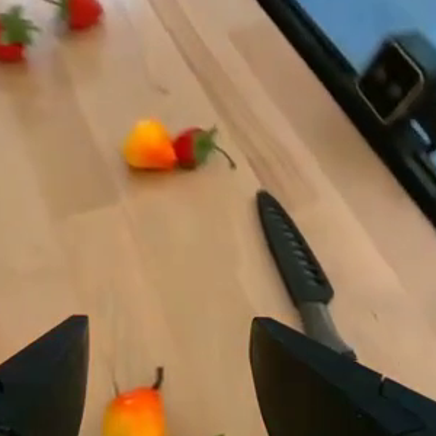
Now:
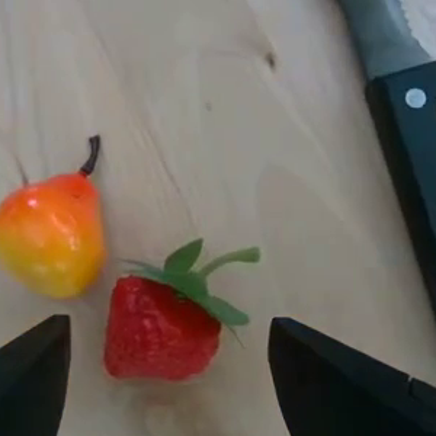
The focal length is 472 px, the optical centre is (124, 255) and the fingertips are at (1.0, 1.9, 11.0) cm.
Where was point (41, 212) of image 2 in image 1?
[132, 409]
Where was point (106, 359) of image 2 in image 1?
out of view
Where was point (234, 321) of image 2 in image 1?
out of view
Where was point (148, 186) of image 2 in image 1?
[188, 400]
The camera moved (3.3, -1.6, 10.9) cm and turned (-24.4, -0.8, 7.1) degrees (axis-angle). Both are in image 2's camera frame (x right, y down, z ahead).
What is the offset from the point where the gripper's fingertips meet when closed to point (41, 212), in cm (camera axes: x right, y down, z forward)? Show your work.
Match in image 1: (132, 409)
Lens distortion: small
With the camera's turn undone = (132, 409) rotated by (24.4, 0.8, -7.1) degrees = (144, 201)
Parallax in x = 144 - 41 = 103 px
Pixels from centre = 144 - 124 = 20 px
Depth = (focal length * move right - pixels from centre * move ahead) / parallax = (472 * 3.3 - 20 * 10.9) / 103 = (1557.6 - 218) / 103 = 1339.6 / 103 = 13.0 cm
Right of the camera = (x - centre x) * depth / focal length = (41 - 124) * 13.0 / 472 = -2.3 cm
Down from the camera = (y - centre y) * depth / focal length = (212 - 255) * 13.0 / 472 = -1.2 cm
From the fingertips = (right, down, depth) - fingertips = (-2.3, -1.2, 13.0) - (1.0, 1.9, 11.0) = (-3.3, -3.1, 2.0) cm
Between the fingers? no
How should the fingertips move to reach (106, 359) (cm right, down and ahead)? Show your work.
Match in image 1: out of view, so can't triangulate
Depth by eye ≈ 13.0 cm
Right of the camera = (x - centre x) * depth / focal length = (106 - 124) * 13.0 / 472 = -0.5 cm
Down from the camera = (y - centre y) * depth / focal length = (359 - 255) * 13.0 / 472 = 2.9 cm
From the fingertips = (right, down, depth) - fingertips = (-0.5, 2.9, 13.0) - (1.0, 1.9, 11.0) = (-1.5, 1.0, 2.0) cm
Between the fingers? no
